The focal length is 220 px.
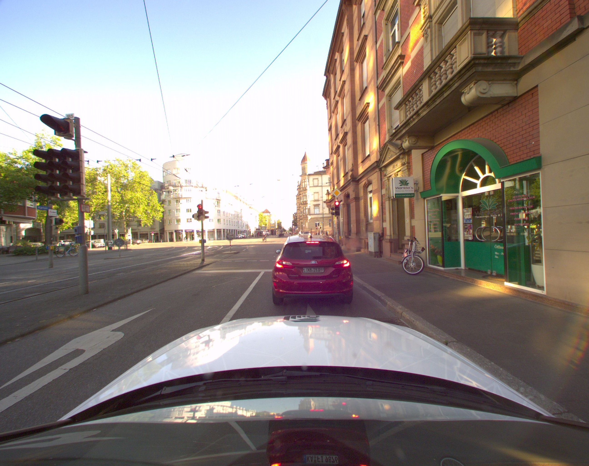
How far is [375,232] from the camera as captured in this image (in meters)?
11.3

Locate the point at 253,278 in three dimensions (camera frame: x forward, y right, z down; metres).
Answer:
(7.43, -1.51, 1.55)

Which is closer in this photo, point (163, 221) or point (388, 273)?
point (388, 273)

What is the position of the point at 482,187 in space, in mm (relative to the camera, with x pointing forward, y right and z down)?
(5826, 4875, -1158)

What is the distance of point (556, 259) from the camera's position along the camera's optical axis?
374 centimetres

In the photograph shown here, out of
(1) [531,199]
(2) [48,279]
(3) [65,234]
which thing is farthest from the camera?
(3) [65,234]

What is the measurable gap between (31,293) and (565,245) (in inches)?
468

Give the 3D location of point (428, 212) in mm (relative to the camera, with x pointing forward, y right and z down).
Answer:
(7388, 4361, -644)

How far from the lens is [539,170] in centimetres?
395

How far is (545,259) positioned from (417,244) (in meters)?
3.94

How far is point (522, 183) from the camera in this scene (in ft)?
16.0

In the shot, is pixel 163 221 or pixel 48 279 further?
pixel 163 221

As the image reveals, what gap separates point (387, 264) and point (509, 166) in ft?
17.0

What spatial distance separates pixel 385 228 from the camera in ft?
35.4

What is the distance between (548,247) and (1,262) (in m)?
29.5

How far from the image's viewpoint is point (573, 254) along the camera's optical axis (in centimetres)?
352

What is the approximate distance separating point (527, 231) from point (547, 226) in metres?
1.00

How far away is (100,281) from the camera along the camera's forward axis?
7.09 m

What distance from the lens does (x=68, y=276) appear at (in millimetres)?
8374

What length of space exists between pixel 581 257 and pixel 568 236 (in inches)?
13.8

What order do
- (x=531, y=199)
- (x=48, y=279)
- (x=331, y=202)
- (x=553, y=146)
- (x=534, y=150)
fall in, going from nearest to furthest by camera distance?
(x=553, y=146), (x=534, y=150), (x=531, y=199), (x=48, y=279), (x=331, y=202)

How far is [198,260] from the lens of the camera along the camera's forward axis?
12478 mm

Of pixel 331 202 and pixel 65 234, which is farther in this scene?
pixel 65 234
